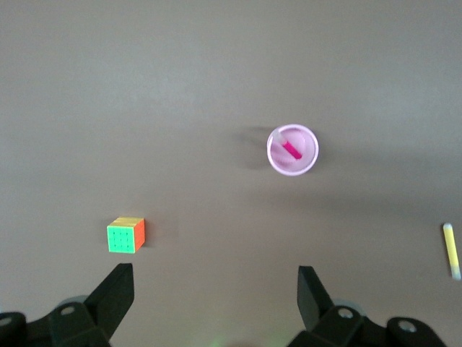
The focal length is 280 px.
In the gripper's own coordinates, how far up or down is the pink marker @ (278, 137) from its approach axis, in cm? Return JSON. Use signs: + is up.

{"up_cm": 10.1}

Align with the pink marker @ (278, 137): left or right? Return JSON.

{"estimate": "right"}

